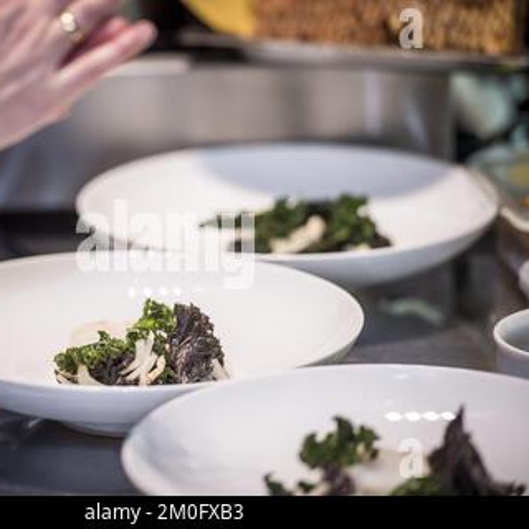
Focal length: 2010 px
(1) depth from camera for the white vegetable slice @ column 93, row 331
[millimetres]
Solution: 1127 mm
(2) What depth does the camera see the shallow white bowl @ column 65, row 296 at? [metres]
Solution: 1.202 m
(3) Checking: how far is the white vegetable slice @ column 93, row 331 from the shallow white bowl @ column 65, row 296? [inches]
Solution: 3.1 in
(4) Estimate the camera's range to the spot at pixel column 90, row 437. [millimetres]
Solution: 1103 mm
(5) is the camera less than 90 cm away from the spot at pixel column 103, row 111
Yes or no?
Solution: No
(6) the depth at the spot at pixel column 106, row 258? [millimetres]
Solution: 1231 mm
